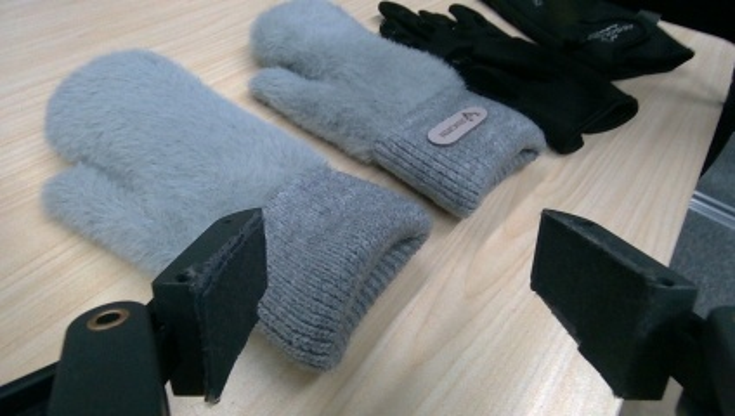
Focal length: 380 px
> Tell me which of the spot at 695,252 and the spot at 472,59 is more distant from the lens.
The spot at 695,252
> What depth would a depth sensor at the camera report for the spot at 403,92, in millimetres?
~219 millimeters
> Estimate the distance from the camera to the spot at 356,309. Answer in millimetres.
~147 millimeters
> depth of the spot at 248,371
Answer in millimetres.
~144 millimeters
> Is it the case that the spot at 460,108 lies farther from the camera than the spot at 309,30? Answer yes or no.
No
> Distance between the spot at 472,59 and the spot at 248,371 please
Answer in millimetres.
~258 millimeters
